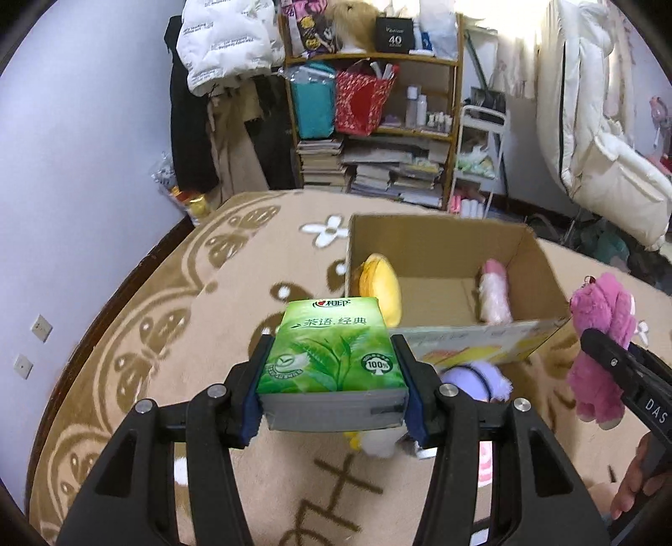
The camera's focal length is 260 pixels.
Q: Depth estimate for the rug at (x=167, y=336), please. [cm] No need to be exact. Leave out the unit.
A: 32
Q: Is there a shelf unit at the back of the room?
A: Yes, there is.
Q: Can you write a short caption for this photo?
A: A gripper lifts a packaged item near an open box on a patterned rug in a cluttered room.
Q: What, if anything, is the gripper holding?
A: It is holding a green and white packet with leaves printed on it.
